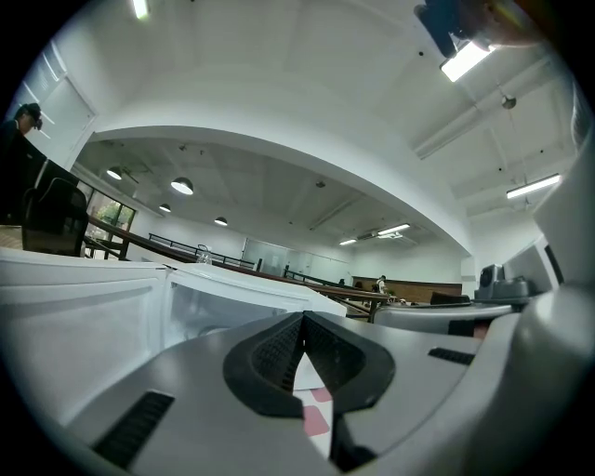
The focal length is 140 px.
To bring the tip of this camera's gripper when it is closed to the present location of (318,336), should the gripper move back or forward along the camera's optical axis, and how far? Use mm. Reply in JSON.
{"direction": "back", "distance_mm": 23}

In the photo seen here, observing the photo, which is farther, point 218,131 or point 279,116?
point 279,116

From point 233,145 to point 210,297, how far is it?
146.8cm

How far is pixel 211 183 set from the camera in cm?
377.6

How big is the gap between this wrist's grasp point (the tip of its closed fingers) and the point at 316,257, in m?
5.554

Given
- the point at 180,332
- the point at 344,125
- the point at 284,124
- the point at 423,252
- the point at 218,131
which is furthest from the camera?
the point at 423,252

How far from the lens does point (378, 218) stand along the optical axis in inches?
159.07

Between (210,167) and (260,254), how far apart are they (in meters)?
3.422

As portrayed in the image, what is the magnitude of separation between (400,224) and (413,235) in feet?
3.342

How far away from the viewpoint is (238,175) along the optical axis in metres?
3.412

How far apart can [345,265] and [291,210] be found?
128.14 inches

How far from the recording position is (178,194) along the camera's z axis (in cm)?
436.9

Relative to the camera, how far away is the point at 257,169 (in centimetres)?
316.0

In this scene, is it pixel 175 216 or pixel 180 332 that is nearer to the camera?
pixel 180 332

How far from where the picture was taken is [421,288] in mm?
3400

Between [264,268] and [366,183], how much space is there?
4.802 m

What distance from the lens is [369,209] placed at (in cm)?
374.5

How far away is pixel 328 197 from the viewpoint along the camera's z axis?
12.271 feet

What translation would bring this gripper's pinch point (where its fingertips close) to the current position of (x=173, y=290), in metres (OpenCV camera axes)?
(-0.303, 0.061, 0.145)

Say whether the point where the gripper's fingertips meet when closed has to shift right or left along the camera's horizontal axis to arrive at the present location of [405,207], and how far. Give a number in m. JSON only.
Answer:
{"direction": "right", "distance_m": 1.381}

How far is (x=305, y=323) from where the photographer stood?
0.101 m

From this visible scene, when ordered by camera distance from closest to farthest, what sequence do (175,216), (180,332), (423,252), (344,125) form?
(180,332) → (344,125) → (423,252) → (175,216)

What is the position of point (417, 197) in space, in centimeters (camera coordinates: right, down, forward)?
(166.7, -62.3, 158.5)

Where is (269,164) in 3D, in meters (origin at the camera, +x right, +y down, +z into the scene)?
(-0.689, -1.784, 2.947)

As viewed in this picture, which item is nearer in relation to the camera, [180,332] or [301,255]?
[180,332]

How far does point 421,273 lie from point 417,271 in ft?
0.509

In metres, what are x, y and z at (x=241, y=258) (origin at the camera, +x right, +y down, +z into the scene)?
(-2.203, 0.656, 5.103)
